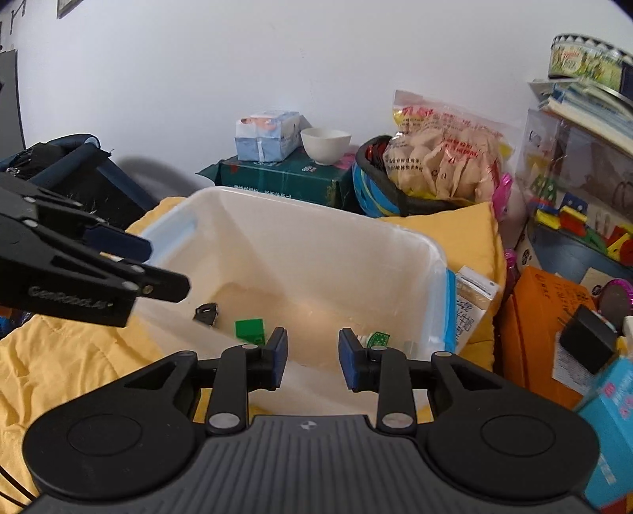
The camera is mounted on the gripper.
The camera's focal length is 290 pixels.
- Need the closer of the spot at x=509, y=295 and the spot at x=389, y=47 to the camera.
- the spot at x=509, y=295
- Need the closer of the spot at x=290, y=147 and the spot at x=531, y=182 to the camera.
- the spot at x=531, y=182
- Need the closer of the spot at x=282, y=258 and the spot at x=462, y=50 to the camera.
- the spot at x=282, y=258
